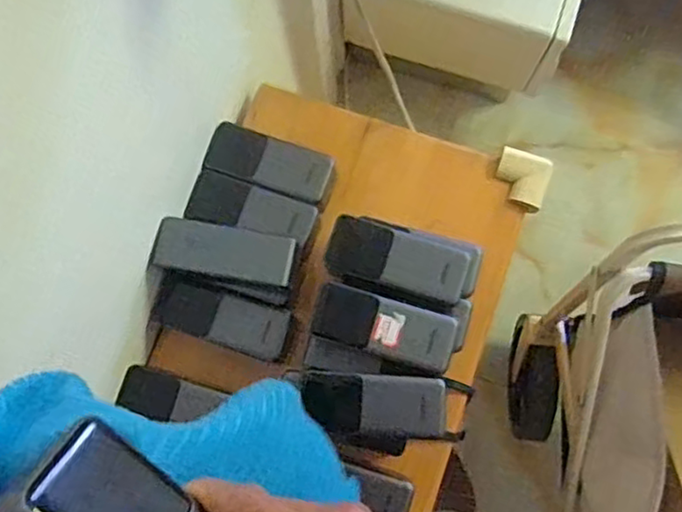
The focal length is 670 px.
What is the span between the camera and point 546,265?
3.900 feet

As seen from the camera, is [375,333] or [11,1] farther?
[375,333]

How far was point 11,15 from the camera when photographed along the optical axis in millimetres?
370

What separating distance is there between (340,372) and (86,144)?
298 mm

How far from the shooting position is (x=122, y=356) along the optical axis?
644mm

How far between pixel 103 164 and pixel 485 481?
0.90 meters

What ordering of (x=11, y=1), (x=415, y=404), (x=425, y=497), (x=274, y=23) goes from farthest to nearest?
1. (x=274, y=23)
2. (x=425, y=497)
3. (x=415, y=404)
4. (x=11, y=1)

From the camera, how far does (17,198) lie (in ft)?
1.35

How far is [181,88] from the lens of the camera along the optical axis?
23.41 inches

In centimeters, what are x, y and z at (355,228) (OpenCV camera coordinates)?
(1.4, -2.6, 63.4)

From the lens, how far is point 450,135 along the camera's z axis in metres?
1.22

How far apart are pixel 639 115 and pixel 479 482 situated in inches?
29.13

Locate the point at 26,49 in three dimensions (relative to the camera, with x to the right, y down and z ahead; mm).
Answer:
(-181, -119, 384)

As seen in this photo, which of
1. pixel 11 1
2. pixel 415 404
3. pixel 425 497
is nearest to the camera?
pixel 11 1

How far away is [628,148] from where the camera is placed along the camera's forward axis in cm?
116.5

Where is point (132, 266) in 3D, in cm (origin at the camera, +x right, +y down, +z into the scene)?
(-18.8, 1.0, 60.4)

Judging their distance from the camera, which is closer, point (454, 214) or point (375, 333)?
point (375, 333)

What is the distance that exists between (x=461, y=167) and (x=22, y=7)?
1.568 feet

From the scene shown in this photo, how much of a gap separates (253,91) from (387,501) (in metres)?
0.47

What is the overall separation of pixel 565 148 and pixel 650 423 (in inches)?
26.56

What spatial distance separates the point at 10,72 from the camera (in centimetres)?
37.7

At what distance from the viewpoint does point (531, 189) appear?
72.5cm

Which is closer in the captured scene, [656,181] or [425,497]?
[425,497]
